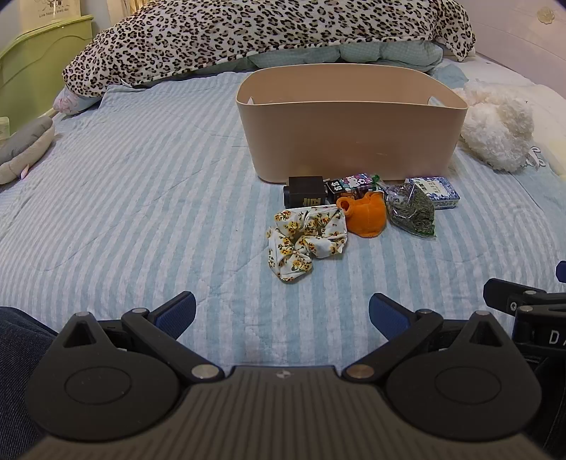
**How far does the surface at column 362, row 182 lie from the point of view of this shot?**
29.0cm

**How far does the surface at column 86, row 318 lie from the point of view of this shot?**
7.4cm

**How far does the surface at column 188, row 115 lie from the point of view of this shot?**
51.6cm

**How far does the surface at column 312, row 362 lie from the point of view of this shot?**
19.6cm

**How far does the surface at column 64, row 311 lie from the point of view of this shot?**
22.0cm

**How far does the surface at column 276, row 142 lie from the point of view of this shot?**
28.3cm

